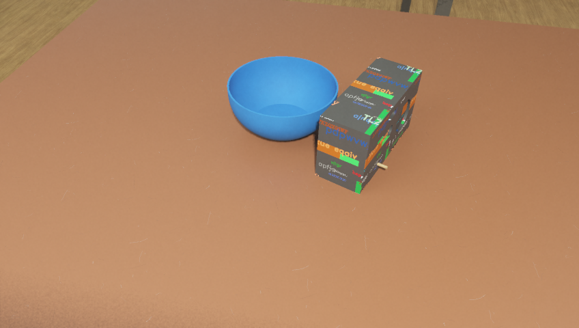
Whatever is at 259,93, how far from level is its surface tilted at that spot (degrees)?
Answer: 50 degrees
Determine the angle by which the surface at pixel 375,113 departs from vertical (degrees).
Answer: 90 degrees
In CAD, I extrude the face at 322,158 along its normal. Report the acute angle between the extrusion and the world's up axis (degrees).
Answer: 90 degrees
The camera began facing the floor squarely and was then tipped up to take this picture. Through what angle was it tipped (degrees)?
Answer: 48 degrees
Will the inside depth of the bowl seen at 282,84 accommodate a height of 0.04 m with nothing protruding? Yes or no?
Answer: yes
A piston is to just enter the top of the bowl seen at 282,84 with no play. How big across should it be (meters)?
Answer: 0.15 m
